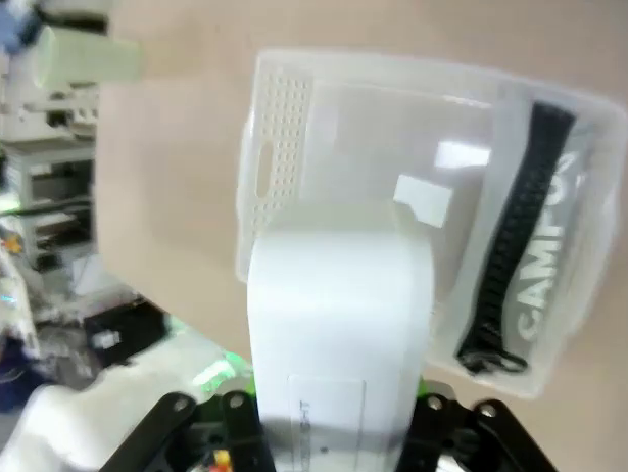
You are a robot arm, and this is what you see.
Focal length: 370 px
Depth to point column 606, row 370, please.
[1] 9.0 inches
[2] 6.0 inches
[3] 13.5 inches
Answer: [1]
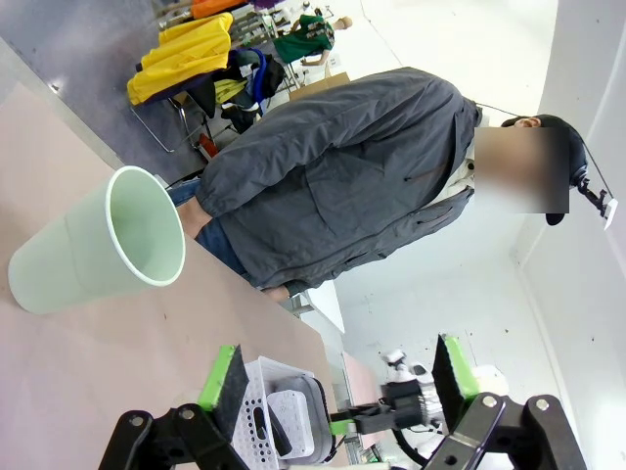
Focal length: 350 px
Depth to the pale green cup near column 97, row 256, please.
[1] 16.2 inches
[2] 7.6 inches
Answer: [2]
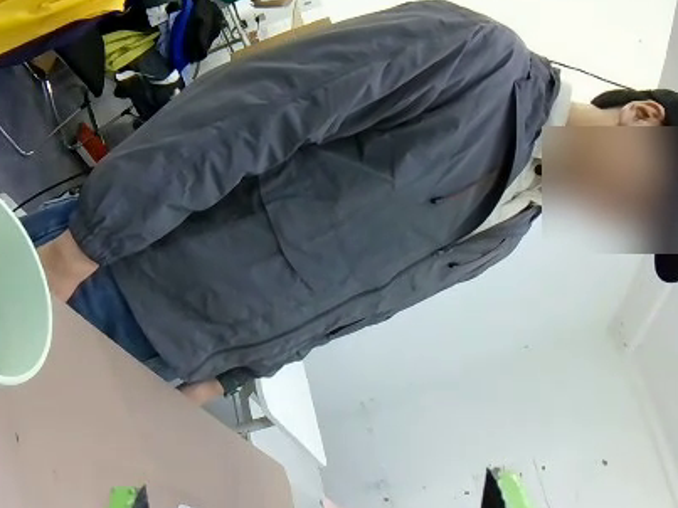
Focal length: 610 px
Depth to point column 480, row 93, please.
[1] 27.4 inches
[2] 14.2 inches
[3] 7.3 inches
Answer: [1]
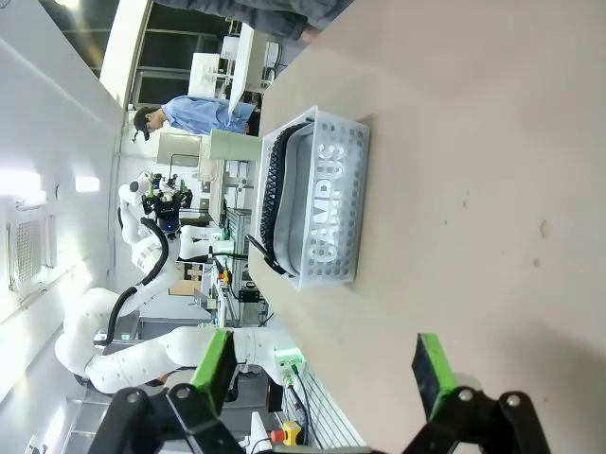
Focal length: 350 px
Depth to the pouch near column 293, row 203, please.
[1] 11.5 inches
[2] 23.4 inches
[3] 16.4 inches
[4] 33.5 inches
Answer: [3]
